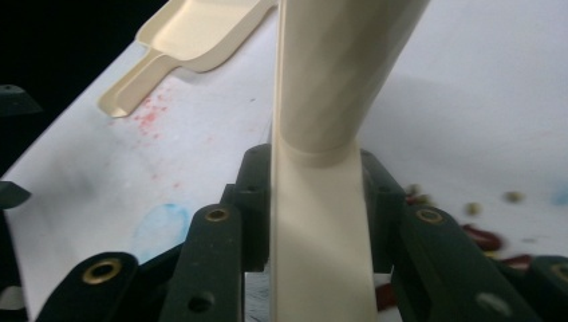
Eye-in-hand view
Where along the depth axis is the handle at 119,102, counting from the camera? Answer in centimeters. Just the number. 29
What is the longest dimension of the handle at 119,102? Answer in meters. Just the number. 0.09
